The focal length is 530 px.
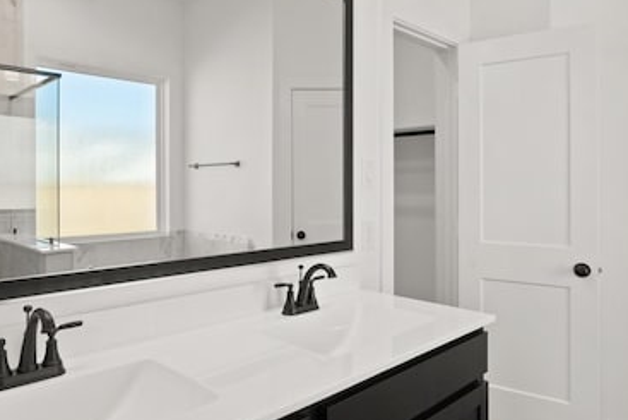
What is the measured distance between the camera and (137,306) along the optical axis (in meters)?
1.37

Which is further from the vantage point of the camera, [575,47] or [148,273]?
[575,47]

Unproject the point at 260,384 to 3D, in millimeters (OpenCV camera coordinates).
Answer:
(-111, 352, 1101)

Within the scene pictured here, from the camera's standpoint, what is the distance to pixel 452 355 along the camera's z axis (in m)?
1.55

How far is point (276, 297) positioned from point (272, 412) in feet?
2.63

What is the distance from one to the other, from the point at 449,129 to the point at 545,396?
4.45 feet

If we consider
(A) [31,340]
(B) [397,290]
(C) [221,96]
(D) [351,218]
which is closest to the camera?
(A) [31,340]

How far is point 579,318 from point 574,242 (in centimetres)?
33

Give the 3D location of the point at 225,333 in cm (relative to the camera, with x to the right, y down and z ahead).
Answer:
(-25, 34, 149)

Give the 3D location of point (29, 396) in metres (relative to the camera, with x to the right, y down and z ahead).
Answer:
(-0.56, 0.36, 1.02)

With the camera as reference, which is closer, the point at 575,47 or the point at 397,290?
the point at 575,47

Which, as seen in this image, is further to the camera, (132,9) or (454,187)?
(454,187)

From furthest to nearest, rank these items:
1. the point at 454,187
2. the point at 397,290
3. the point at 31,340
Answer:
the point at 397,290 > the point at 454,187 > the point at 31,340

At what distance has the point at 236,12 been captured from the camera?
1.65 metres

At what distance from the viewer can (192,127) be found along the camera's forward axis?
5.08 ft

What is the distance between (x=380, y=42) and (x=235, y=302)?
4.17 feet

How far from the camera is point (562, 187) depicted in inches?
99.6

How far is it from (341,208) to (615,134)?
153 centimetres

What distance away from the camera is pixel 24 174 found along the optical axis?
47.3 inches

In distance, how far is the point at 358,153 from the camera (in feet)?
7.06

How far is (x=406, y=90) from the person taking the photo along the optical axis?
11.4 feet

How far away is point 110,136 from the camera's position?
4.50ft

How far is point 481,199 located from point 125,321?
1.94 metres
